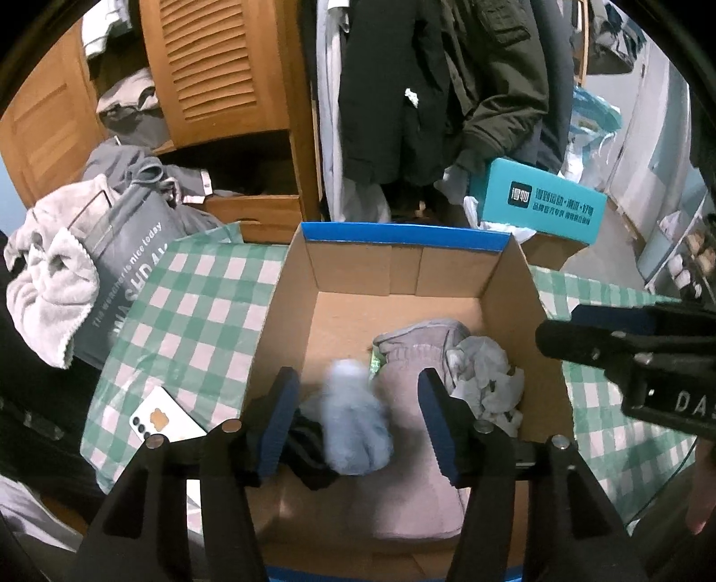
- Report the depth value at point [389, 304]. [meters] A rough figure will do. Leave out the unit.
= 0.34
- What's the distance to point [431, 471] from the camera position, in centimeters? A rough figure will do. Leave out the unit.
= 18
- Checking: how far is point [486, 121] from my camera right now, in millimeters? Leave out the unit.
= 399
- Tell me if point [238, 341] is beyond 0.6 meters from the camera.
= no
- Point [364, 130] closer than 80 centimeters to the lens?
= yes
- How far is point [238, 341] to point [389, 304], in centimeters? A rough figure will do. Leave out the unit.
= 20
